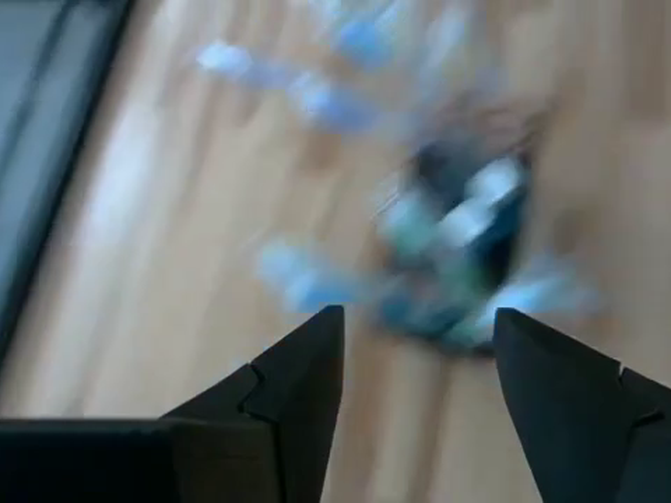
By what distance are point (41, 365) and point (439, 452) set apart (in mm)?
364

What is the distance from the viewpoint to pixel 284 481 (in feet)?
0.21

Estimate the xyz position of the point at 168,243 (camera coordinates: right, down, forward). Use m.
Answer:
(-0.153, -0.007, 0.435)

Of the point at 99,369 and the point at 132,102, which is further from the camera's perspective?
the point at 132,102

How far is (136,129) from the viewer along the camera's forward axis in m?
0.48

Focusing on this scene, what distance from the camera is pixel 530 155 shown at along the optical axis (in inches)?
14.20

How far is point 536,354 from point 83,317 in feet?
1.48

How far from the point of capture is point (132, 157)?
47.4 centimetres

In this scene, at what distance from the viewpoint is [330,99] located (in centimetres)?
42.6

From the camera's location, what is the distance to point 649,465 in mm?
50

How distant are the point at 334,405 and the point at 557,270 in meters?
0.29

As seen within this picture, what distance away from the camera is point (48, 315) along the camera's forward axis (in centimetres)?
45.0

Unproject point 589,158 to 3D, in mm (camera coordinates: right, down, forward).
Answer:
(205, -75, 347)

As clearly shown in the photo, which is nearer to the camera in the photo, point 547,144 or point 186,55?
point 547,144

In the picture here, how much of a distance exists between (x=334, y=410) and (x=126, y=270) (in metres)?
0.40

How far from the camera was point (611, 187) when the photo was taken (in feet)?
1.10

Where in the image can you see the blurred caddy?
(466, 252)

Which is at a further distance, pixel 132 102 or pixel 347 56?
pixel 132 102
